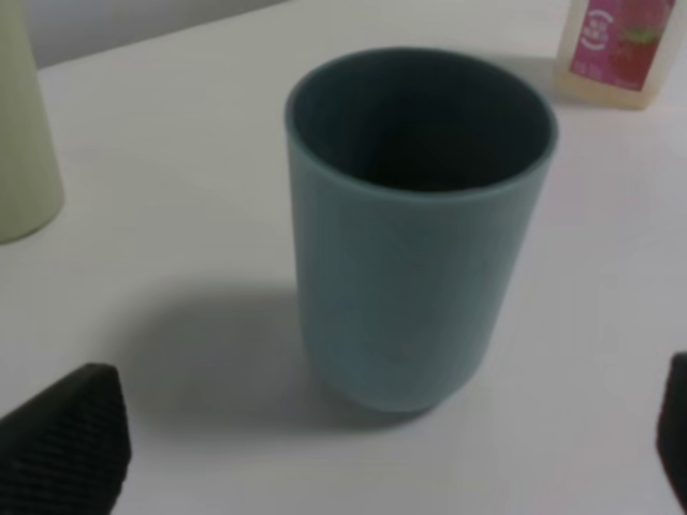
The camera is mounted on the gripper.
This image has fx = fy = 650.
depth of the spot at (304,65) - 45.8 centimeters.
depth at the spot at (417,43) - 48.8 centimeters.
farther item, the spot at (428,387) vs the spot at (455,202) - The spot at (428,387).
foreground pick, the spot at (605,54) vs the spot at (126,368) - The spot at (126,368).
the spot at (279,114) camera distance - 41.6 centimeters.
